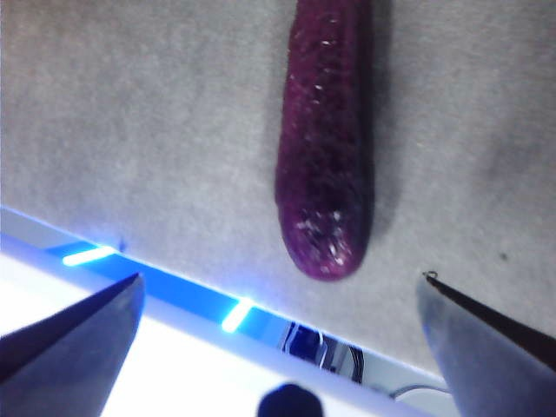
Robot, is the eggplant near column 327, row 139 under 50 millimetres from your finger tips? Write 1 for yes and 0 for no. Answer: 0
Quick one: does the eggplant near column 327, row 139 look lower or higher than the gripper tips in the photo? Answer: higher
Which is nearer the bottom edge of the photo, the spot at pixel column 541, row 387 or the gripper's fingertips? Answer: the spot at pixel column 541, row 387
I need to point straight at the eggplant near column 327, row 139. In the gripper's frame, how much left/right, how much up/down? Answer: 18 millimetres to the right / 40 millimetres up
